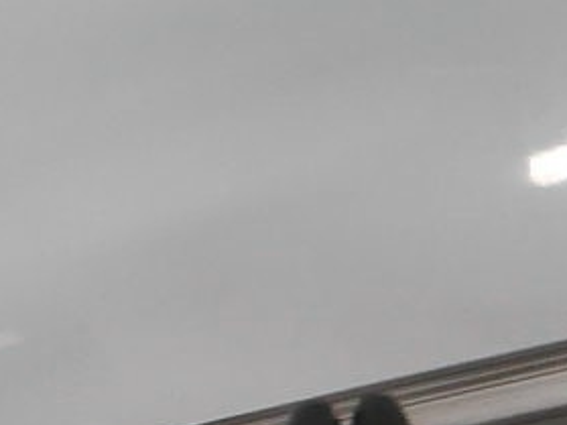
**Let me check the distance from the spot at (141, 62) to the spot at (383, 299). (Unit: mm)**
98 mm

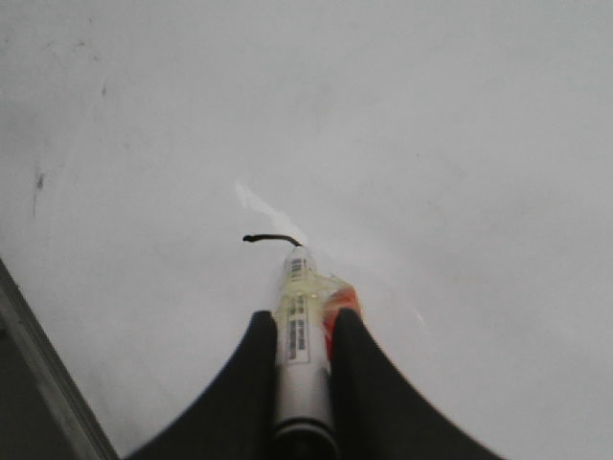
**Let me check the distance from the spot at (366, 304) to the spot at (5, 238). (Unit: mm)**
255 mm

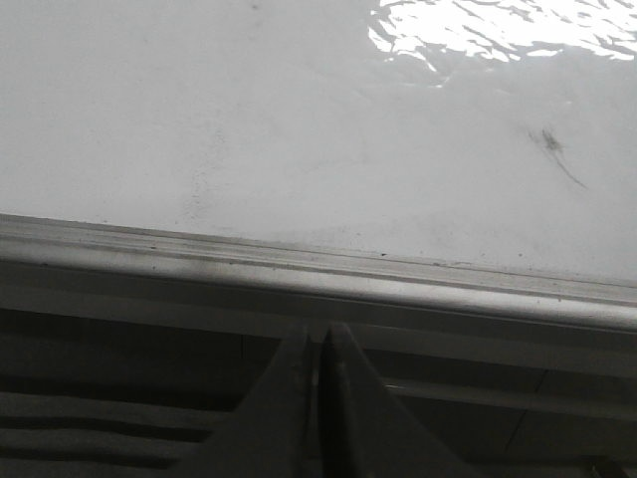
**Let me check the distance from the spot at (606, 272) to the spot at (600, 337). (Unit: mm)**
27 mm

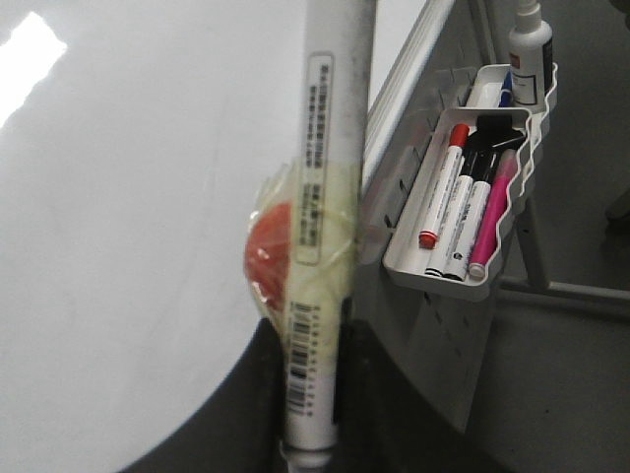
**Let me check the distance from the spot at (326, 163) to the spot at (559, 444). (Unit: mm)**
975 mm

